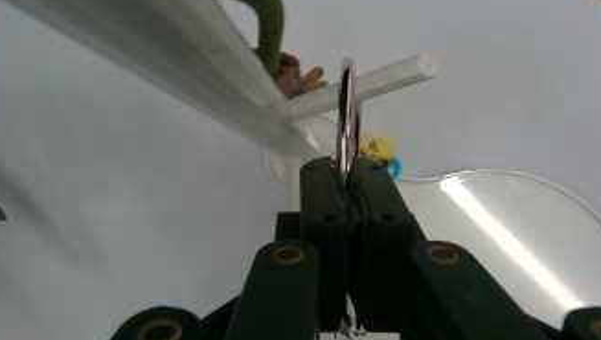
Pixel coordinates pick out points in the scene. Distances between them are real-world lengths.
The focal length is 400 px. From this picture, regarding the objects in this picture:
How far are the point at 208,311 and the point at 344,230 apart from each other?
22.7 centimetres

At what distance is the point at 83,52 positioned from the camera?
30.7cm

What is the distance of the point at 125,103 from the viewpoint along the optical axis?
298mm

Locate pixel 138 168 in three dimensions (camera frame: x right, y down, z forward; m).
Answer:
(-0.118, -0.001, 0.293)

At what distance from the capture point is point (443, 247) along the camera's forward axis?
0.242 feet

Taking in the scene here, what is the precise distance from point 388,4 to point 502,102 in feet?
0.328

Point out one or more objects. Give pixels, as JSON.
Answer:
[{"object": "thin metal ring", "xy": [344, 113]}]

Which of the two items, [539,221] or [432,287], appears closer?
[432,287]

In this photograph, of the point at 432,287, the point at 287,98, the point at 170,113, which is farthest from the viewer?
the point at 170,113

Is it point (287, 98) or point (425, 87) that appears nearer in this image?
point (287, 98)

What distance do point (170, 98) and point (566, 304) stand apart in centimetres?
29.4

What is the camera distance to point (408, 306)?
0.076 metres

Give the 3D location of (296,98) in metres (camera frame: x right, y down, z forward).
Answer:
(-0.001, -0.024, 0.134)

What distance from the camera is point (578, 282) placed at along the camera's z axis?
0.780ft

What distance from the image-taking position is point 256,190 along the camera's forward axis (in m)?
0.278

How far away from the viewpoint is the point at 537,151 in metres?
0.249

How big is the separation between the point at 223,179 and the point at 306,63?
100mm

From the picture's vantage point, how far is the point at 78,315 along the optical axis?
0.294 m
